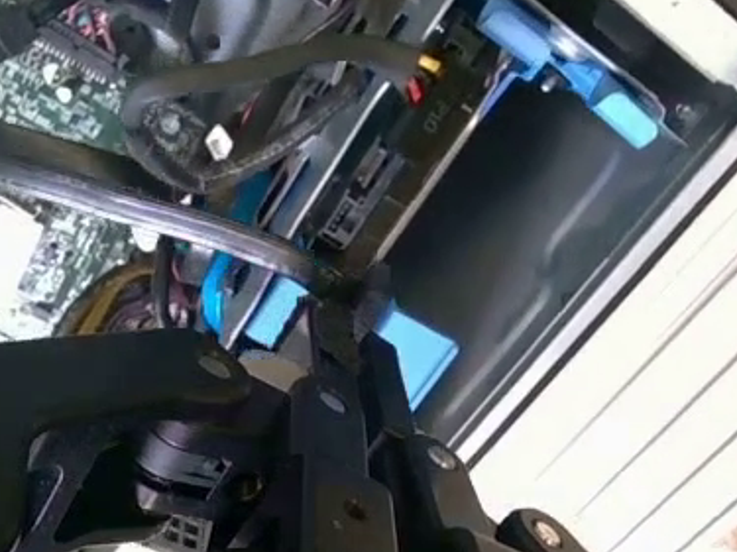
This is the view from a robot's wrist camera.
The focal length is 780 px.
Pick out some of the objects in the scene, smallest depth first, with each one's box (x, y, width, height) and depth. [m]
black cable: [120, 33, 303, 97]; 0.167 m
black cable: [151, 236, 24, 92]; 0.254 m

